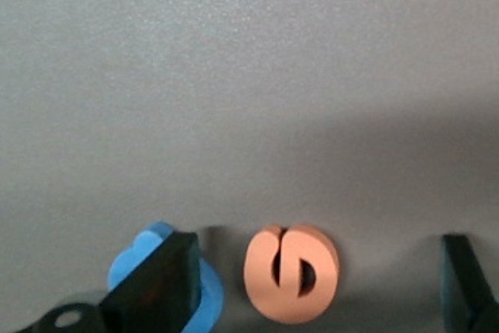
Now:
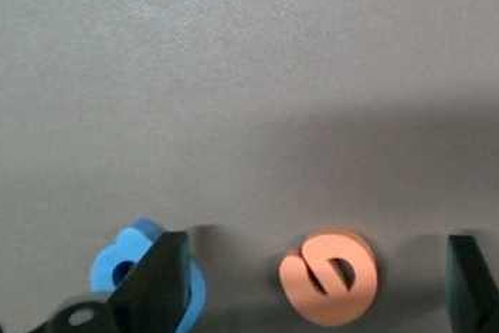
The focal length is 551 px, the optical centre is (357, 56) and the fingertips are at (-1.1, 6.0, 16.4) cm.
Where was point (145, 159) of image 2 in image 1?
[155, 164]
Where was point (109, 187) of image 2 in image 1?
[121, 193]
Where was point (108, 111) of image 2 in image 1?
[116, 116]
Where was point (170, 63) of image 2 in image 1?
[178, 65]
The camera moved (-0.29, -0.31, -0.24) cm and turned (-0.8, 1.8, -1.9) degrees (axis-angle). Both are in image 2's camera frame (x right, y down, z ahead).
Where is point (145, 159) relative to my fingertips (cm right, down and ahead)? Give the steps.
Same point in image 1: (155, 164)
Lens distortion: small
Without the rotation = (155, 164) rotated by (0.8, -1.8, 1.9) degrees = (132, 150)
Parallax in x = 132 - 145 = -13 px
Pixels from centre = 132 - 357 = -225 px
Depth = (focal length * move right - pixels from centre * move ahead) / parallax = (551 * (-0.29) - (-225) * (-0.24)) / (-13) = (-159.79 - 54) / (-13) = -213.79 / (-13) = 16.4 cm
Right of the camera = (x - centre x) * depth / focal length = (145 - 357) * 16.4 / 551 = -6.3 cm
Down from the camera = (y - centre y) * depth / focal length = (159 - 56) * 16.4 / 551 = 3.1 cm
Offset = (right, down, depth) - fingertips = (-6.3, 3.1, 16.4) - (-1.1, 6.0, 16.4) = (-5.2, -2.9, 0.0) cm
Between the fingers? no
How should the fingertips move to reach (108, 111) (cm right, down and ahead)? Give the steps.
Same point in image 1: (116, 116)
Lens distortion: small
Without the rotation = (116, 116) rotated by (0.8, -1.8, 1.9) degrees = (94, 101)
Parallax in x = 94 - 108 = -14 px
Pixels from centre = 94 - 357 = -263 px
Depth = (focal length * move right - pixels from centre * move ahead) / parallax = (551 * (-0.29) - (-263) * (-0.24)) / (-14) = (-159.79 - 63.12) / (-14) = -222.91 / (-14) = 15.9 cm
Right of the camera = (x - centre x) * depth / focal length = (108 - 357) * 15.9 / 551 = -7.2 cm
Down from the camera = (y - centre y) * depth / focal length = (111 - 56) * 15.9 / 551 = 1.6 cm
Offset = (right, down, depth) - fingertips = (-7.2, 1.6, 15.9) - (-1.1, 6.0, 16.4) = (-6.1, -4.4, -0.5) cm
Between the fingers? no
